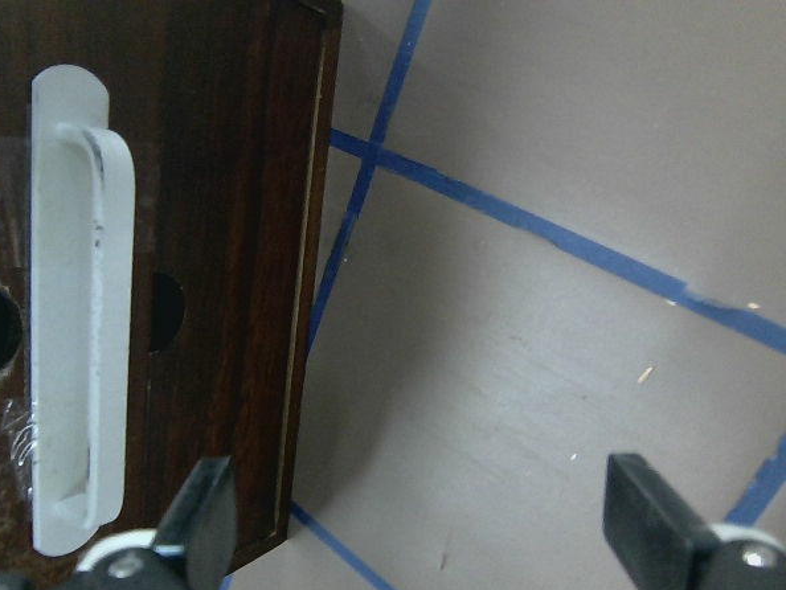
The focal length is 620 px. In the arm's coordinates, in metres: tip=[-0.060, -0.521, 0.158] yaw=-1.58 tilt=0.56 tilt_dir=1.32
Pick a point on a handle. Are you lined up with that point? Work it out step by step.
Handle: pixel (81, 166)
Where the gripper would land: (581, 373)
Offset right in the picture ≈ -0.141 m
Offset up in the picture ≈ 0.090 m
Picture right, in the arm's axes = (cos(yaw), sin(yaw)) = (cos(-1.58), sin(-1.58)) = (-0.009, -1.000)
Picture up, in the arm's axes = (-sin(yaw), cos(yaw)) = (1.000, -0.009)
Move = offset right × picture right + offset up × picture up = -0.141 × (-0.009, -1.000) + 0.090 × (1.000, -0.009) = (0.091, 0.140) m
Goal = tip + move = (-0.060, -0.521) + (0.091, 0.140) = (0.031, -0.381) m
Distance to move = √(0.091² + 0.140²) = 0.167 m
Lined up (within 0.02 m)? 0.167 ≥ 0.02, so no
